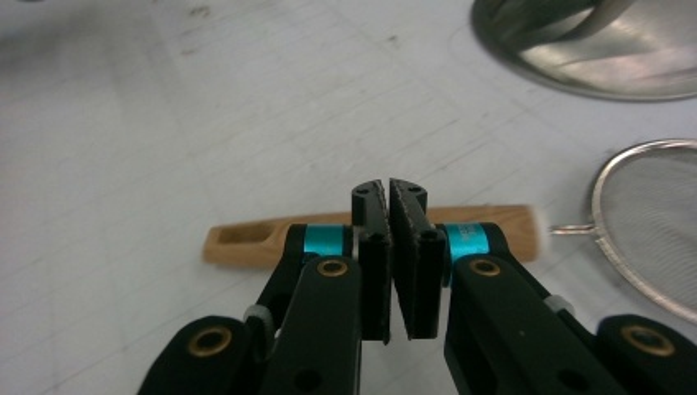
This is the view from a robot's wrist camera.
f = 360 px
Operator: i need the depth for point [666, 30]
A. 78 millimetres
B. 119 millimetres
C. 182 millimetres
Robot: C
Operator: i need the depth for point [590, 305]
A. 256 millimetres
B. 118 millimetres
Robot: B
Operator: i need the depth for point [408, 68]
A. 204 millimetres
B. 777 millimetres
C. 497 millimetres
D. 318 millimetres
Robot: A
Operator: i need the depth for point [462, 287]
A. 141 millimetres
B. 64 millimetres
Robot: B
